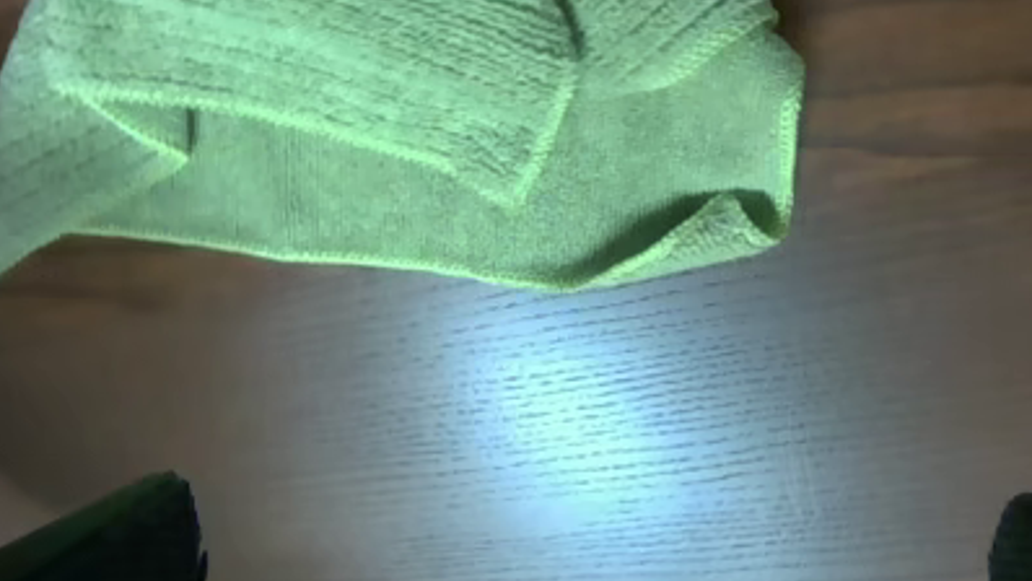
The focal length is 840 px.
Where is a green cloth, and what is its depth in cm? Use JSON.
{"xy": [400, 50], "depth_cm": 22.4}
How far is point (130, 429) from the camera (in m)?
0.32
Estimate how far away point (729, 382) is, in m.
0.28
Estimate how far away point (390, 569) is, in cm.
32.7
